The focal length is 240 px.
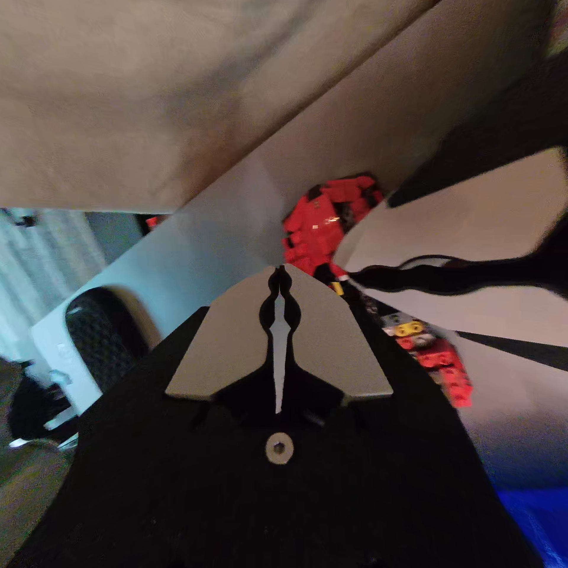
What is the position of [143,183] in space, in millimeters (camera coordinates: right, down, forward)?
(-103, -74, 175)

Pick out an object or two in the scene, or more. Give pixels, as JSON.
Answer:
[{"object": "black mesh panel", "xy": [101, 338]}]

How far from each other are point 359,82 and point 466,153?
107 mm

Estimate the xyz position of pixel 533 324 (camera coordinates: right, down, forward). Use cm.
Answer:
(8.1, 1.3, 7.8)

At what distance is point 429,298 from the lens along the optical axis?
0.322ft

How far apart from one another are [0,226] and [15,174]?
2556mm

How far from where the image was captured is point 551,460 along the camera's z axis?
146 mm

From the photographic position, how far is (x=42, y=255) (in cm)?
163.9

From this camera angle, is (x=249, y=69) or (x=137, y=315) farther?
(x=137, y=315)

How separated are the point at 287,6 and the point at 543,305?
177 millimetres

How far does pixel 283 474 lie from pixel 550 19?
0.641 feet

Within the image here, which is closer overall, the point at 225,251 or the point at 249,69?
the point at 249,69

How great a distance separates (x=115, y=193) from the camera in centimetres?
16.5

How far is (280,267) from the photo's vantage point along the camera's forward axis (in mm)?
123

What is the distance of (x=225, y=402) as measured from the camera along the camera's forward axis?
0.211ft

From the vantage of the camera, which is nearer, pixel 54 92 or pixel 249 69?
pixel 54 92

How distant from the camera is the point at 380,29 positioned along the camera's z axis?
13.3cm

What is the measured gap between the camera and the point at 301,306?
96 mm
